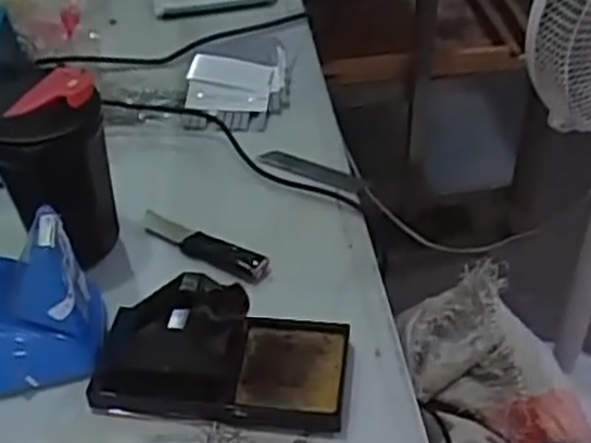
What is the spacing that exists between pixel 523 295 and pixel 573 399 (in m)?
0.415

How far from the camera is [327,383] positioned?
50.1cm

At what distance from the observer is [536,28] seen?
701 mm

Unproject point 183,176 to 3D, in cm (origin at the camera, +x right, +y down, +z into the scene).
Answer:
(-9.4, -3.8, 66.5)

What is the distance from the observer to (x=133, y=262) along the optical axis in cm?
61.0

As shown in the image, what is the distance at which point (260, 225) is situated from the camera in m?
0.651

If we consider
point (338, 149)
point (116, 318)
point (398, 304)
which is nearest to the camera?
point (116, 318)

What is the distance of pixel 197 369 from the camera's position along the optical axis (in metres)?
0.503

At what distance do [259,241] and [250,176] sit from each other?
0.196 ft

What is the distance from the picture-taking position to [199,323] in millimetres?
476

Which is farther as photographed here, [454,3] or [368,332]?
[454,3]

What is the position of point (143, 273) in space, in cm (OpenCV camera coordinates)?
(-11.5, 3.9, 60.0)

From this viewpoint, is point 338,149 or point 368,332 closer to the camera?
point 368,332

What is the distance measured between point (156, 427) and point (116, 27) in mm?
532

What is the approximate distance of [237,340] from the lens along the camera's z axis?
0.499m

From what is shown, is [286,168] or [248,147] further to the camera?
[248,147]

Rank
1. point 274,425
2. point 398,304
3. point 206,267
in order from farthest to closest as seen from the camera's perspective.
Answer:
point 398,304, point 206,267, point 274,425

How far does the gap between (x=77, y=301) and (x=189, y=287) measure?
7.6 cm

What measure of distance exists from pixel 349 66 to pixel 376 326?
86.9cm

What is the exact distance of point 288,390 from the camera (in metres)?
0.500

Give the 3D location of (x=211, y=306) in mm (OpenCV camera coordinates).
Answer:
(-50, 51, 473)

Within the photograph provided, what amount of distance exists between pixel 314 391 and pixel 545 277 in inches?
32.77

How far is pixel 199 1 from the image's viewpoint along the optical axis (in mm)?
920
